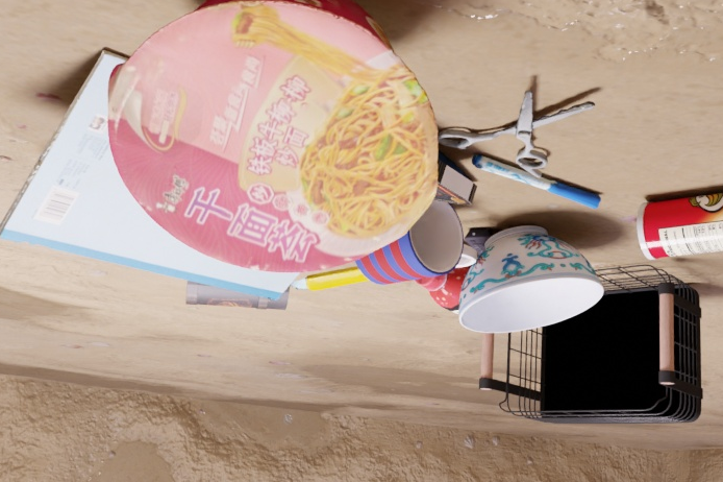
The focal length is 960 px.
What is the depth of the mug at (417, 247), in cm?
90.2
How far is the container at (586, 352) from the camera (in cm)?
111.7
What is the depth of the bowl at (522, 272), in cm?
95.2
